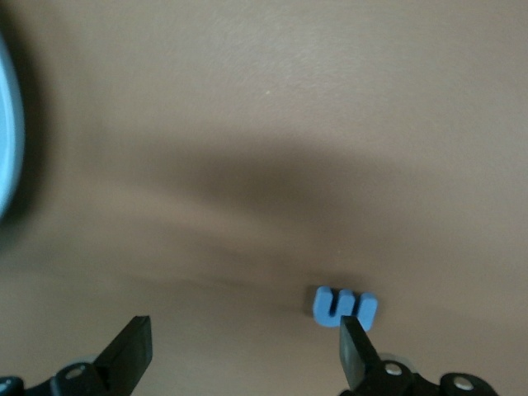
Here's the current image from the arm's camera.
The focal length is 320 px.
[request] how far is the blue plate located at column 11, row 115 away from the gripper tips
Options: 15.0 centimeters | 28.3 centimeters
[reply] 15.0 centimeters
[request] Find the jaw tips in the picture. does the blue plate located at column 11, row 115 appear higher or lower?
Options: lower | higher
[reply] higher
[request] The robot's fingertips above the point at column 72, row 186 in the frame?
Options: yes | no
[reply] no
